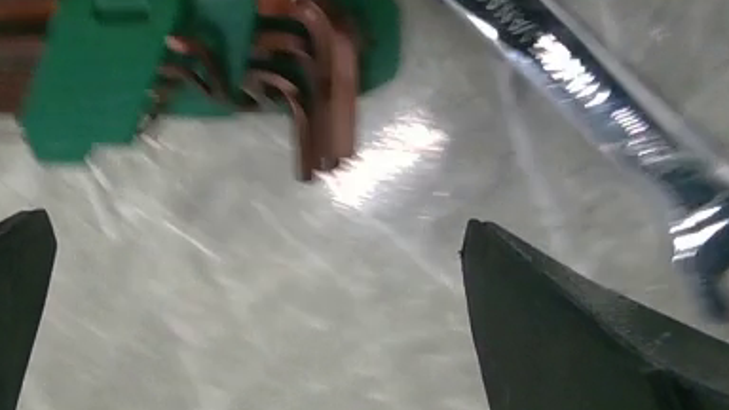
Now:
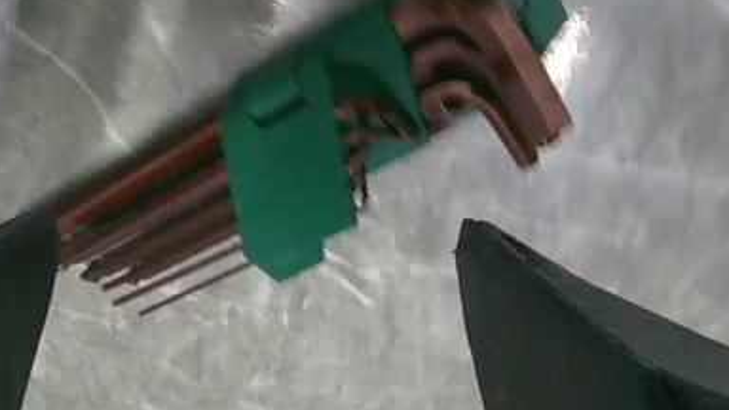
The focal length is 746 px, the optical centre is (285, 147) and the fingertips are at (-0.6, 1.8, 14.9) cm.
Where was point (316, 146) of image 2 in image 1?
[134, 61]
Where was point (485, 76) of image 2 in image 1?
[308, 87]
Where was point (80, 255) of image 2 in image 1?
out of view
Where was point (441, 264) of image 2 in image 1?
[190, 232]
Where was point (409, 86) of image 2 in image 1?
[243, 56]
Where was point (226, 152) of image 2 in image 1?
[50, 28]
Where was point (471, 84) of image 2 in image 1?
[294, 88]
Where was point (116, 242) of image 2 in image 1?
out of view
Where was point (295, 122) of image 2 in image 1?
[127, 31]
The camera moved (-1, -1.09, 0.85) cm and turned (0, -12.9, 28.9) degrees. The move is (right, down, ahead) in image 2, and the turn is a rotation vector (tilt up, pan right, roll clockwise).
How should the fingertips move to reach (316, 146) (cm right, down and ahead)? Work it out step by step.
In image 1: (134, 61)
Lens distortion: small
Without the rotation = (134, 61) rotated by (0, 12.9, -28.9) degrees = (275, 104)
Disparity in y = 104 − 146 = -42 px
Pixels from centre = 104 − 147 = -43 px
Depth = (focal length × move down − pixels from centre × move ahead) ÷ disparity = (746 × (-1.09) − (-43) × 0.85) ÷ (-42) = (-813.14 − (-36.55)) ÷ (-42) = -776.59 ÷ (-42) = 18.5 cm
Right of the camera = (x − centre x) × depth ÷ focal length = (316 − 285) × 18.5 ÷ 746 = 0.8 cm
Down from the camera = (y − centre y) × depth ÷ focal length = (146 − 147) × 18.5 ÷ 746 = 0.0 cm
Offset = (right, down, depth) − fingertips = (0.8, 0.0, 18.5) − (-0.6, 1.8, 14.9) = (1.4, -1.8, 3.6) cm
If I closed now, would that point be between the fingertips? no
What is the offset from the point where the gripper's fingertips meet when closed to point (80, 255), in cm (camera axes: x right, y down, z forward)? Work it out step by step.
In image 1: out of view, so can't triangulate
Depth by eye ≈ 23.9 cm
Right of the camera = (x − centre x) × depth ÷ focal length = (80 − 285) × 23.9 ÷ 746 = -6.6 cm
Down from the camera = (y − centre y) × depth ÷ focal length = (255 − 147) × 23.9 ÷ 746 = 3.5 cm
Offset = (right, down, depth) − fingertips = (-6.6, 3.5, 23.9) − (-0.6, 1.8, 14.9) = (-6.0, 1.7, 9.0) cm
If I closed now, would that point be between the fingertips? no
